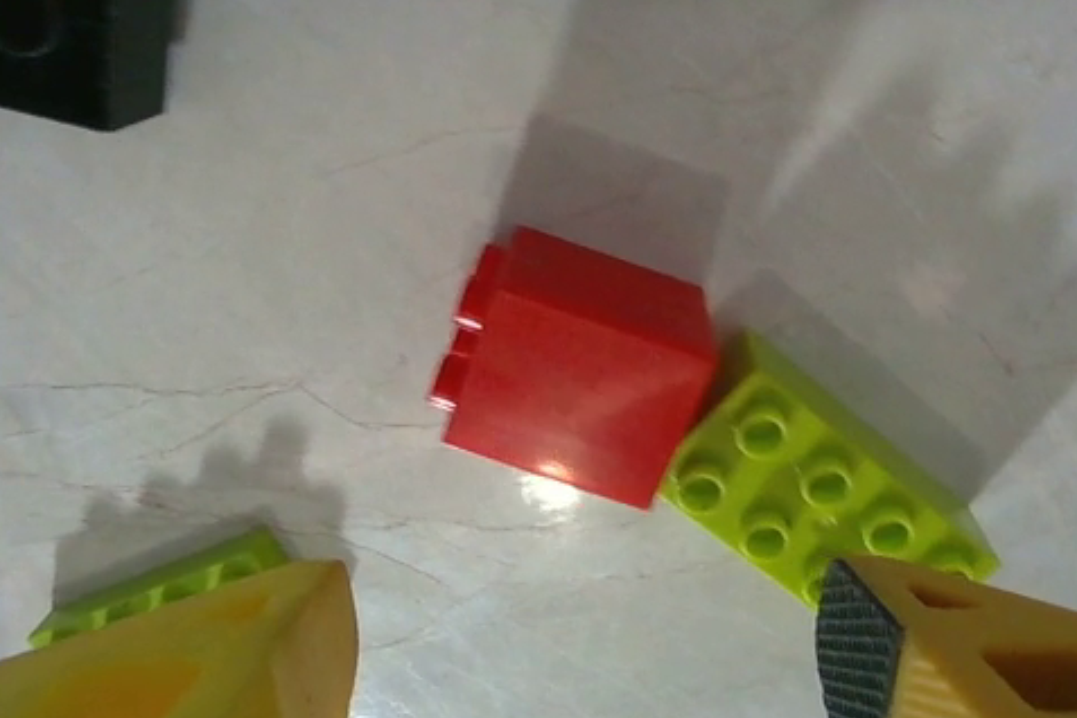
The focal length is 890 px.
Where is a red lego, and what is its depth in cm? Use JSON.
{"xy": [572, 380], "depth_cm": 14.6}
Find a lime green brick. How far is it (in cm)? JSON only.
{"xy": [251, 552], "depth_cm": 19.3}
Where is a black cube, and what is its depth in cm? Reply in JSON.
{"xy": [50, 3], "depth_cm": 13.8}
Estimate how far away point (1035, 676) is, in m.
0.07
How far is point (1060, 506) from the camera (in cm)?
18.4
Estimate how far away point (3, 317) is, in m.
0.18
